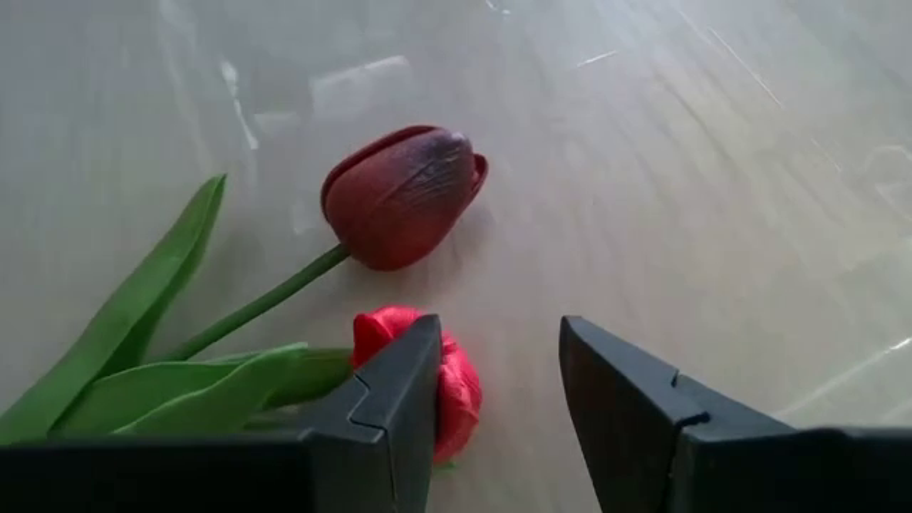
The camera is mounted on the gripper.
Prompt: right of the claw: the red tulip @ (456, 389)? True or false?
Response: False.

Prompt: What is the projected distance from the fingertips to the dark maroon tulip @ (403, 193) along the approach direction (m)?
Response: Roughly 0.014 meters.

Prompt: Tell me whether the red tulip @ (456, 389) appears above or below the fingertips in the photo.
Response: Below.

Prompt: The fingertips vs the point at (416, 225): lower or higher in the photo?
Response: Lower.

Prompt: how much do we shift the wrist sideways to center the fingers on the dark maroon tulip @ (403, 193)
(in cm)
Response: 2.5 centimeters left.

